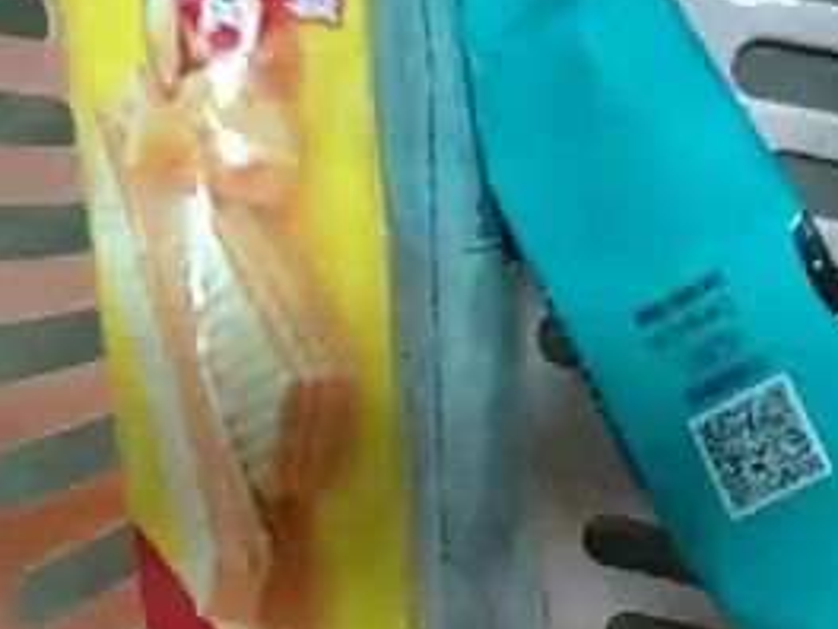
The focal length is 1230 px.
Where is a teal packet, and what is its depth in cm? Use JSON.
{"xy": [668, 239], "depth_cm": 15.8}
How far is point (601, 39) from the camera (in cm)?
15.2
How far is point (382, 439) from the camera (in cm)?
12.1
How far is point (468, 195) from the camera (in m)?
0.153
